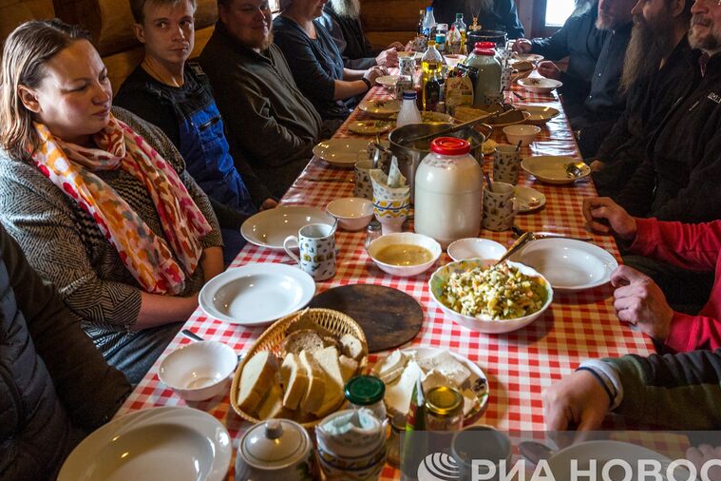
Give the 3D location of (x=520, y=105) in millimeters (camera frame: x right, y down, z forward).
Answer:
(913, -770, 3157)

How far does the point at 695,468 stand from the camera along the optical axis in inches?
37.8

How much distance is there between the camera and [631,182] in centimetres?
275

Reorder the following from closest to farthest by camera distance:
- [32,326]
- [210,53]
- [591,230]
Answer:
[32,326], [591,230], [210,53]

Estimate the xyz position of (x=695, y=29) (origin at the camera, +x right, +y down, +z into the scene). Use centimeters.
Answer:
(144, -90, 231)

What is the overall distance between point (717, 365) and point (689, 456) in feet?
0.83

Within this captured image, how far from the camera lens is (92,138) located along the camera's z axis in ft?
5.94

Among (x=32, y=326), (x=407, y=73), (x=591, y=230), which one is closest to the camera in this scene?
(x=32, y=326)

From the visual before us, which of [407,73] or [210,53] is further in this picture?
[407,73]

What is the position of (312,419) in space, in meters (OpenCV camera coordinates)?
(-0.08, 0.32, 1.07)

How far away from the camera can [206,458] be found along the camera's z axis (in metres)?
1.02

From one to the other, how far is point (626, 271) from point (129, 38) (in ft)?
8.32

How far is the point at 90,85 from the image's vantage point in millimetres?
1668

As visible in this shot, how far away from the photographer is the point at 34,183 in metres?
1.59

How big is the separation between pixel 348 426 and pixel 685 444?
24.9 inches

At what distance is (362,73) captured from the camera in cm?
467

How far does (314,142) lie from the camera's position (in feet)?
11.1

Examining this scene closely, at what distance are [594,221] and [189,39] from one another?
73.0 inches

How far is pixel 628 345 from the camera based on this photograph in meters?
1.29

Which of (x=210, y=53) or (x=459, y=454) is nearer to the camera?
(x=459, y=454)

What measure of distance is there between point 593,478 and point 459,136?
3.29 feet

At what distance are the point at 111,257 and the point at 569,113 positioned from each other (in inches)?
140
